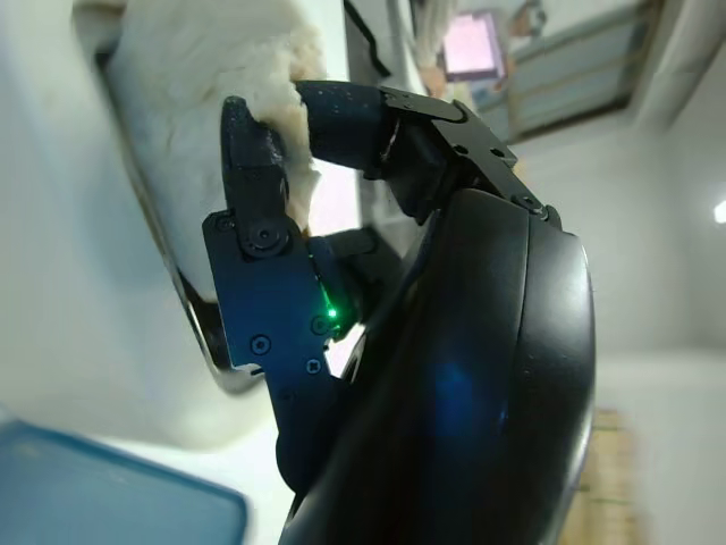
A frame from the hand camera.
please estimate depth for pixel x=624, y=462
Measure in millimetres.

2539 millimetres

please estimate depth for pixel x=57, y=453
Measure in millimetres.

216 millimetres

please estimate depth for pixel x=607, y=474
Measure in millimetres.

2575 millimetres

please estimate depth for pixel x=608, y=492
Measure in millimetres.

2547 millimetres

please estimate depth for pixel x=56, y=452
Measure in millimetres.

216 millimetres

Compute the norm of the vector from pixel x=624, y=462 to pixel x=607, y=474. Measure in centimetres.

15.4 centimetres

